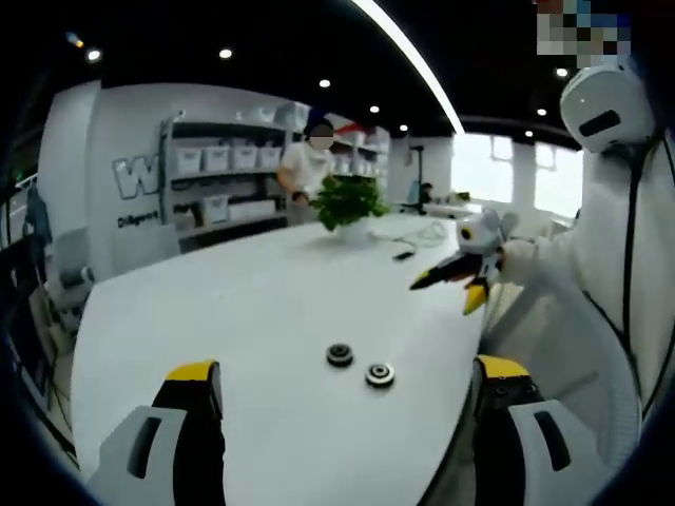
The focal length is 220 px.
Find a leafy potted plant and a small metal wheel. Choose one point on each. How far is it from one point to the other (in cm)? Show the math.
Leafy potted plant: at (348, 199), depth ~ 91.5 cm
Small metal wheel: at (381, 373), depth ~ 28.4 cm
Difference across the image ~ 40.8 cm
Depth difference = 91.5 - 28.4 = 63.1 cm
Distance = sqrt(difference across the image**2 + depth difference**2) = sqrt(40.8**2 + 63.1**2) = 75.1 cm
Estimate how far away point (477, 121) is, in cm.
362.0
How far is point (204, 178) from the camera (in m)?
2.095
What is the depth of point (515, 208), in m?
3.907
